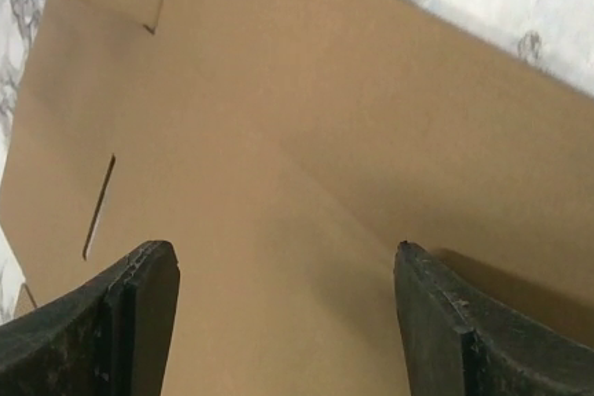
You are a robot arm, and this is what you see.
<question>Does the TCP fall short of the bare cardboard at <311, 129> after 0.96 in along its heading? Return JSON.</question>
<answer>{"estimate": true}</answer>
